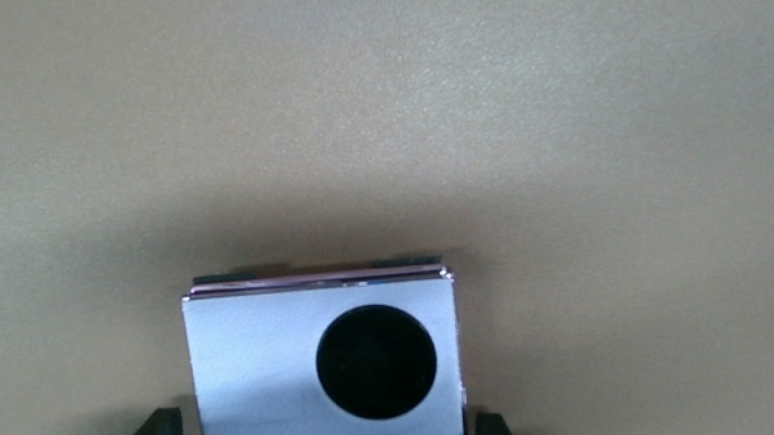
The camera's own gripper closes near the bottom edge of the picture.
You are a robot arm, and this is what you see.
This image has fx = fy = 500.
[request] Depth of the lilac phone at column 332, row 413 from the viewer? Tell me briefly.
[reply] Roughly 5.4 inches.
